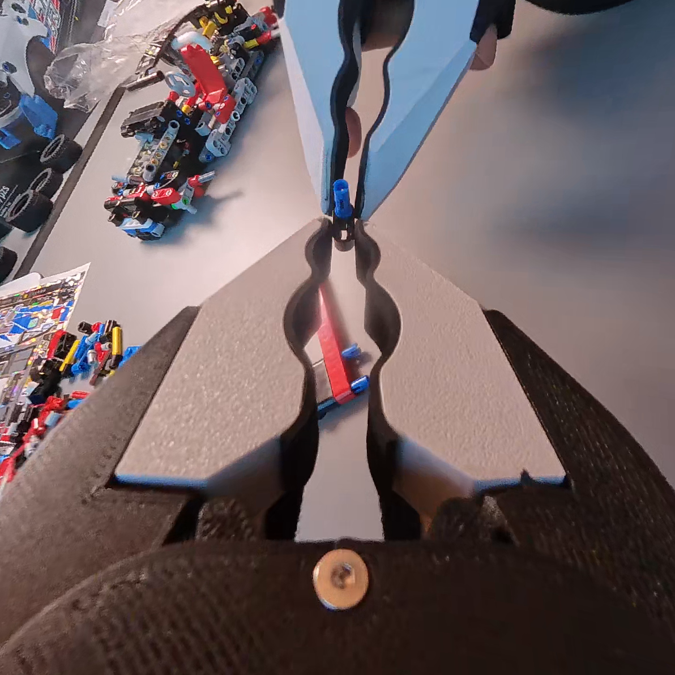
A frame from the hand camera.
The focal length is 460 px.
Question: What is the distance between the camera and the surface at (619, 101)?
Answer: The surface at (619, 101) has a depth from the camera of 7.1 in.

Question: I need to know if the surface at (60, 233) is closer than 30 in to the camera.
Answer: Yes.

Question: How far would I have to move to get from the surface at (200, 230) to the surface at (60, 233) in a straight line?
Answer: The distance from the surface at (200, 230) to the surface at (60, 233) is 8.6 in.

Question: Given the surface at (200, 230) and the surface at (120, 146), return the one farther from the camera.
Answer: From the camera's viewpoint, the farther of the surface at (200, 230) and the surface at (120, 146) is the surface at (120, 146).

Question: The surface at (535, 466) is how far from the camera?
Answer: Seen from the camera, the surface at (535, 466) lies at a depth of 2.7 in.

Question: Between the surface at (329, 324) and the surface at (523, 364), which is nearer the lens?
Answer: When the surface at (523, 364) and the surface at (329, 324) are compared by distance to the camera, the closer is the surface at (523, 364).

